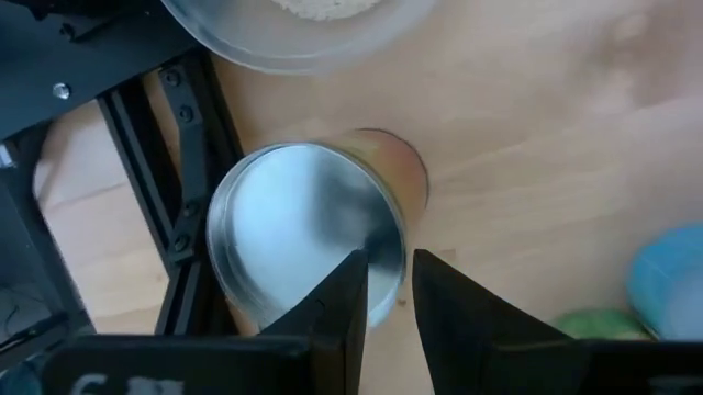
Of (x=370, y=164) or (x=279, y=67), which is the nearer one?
(x=370, y=164)

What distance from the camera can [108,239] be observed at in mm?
269

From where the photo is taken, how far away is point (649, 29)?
15.3cm

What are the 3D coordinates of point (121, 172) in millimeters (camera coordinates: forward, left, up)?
(248, 164, 20)

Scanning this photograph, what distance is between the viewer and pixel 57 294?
11.58 inches

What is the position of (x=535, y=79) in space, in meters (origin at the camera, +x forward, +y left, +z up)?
(0.168, -0.086, 0.058)

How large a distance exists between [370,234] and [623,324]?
0.521 ft

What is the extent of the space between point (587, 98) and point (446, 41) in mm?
71

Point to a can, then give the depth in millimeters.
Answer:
(302, 237), 115 millimeters

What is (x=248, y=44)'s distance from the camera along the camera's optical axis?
0.154m

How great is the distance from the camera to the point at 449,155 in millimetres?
186

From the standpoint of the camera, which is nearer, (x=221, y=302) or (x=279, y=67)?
(x=279, y=67)

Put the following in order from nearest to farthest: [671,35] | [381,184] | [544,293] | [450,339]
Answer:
[450,339] → [381,184] → [671,35] → [544,293]

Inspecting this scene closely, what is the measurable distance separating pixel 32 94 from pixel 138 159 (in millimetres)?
69

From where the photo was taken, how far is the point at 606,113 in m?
0.164

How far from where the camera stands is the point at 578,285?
186 mm

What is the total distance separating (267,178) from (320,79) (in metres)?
0.099

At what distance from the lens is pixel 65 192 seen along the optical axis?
265mm
